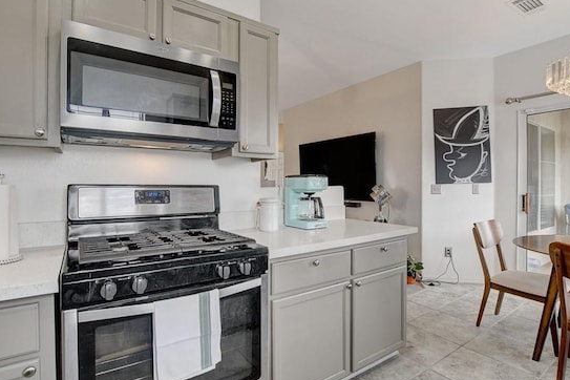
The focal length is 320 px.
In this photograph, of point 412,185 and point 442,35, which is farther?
point 412,185

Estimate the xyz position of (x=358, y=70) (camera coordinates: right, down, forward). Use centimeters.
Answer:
(103, -168, 442)

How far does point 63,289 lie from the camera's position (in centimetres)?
106

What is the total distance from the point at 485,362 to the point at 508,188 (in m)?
2.30

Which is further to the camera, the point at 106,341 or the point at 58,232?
the point at 58,232

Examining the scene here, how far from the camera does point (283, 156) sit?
22.2ft

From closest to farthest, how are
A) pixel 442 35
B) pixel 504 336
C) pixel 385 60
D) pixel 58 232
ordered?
pixel 58 232 → pixel 504 336 → pixel 442 35 → pixel 385 60

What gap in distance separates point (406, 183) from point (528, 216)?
1379mm

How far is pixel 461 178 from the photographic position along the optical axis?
12.7ft

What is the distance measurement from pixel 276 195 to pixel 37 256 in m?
1.45

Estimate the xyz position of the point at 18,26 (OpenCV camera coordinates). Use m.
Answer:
(-1.12, -0.69, 1.30)

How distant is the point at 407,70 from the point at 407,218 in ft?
6.45

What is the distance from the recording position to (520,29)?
126 inches

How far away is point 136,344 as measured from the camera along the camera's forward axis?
1219 mm

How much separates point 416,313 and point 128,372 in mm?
2645

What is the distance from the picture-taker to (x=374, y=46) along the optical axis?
3644 millimetres

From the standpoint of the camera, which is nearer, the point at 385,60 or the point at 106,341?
the point at 106,341

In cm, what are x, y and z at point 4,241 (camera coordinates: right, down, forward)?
(-113, 21, 127)

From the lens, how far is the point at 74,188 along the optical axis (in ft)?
5.26

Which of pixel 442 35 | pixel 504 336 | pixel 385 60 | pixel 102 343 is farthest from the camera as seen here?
pixel 385 60

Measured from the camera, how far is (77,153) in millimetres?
1673

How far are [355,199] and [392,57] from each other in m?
2.09

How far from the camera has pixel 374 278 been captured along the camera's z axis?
6.59 feet
